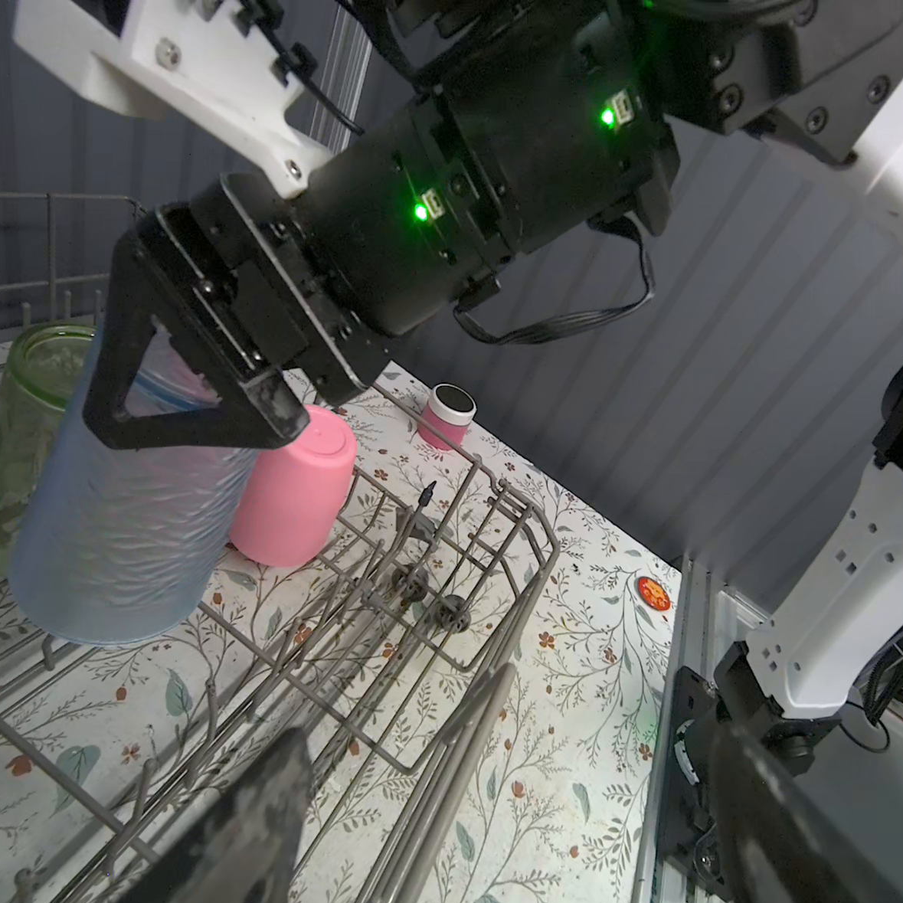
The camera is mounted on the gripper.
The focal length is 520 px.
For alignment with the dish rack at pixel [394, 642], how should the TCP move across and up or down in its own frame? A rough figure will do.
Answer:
Left 10 centimeters, down 25 centimeters.
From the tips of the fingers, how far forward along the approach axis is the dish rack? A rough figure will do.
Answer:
Roughly 27 centimeters.
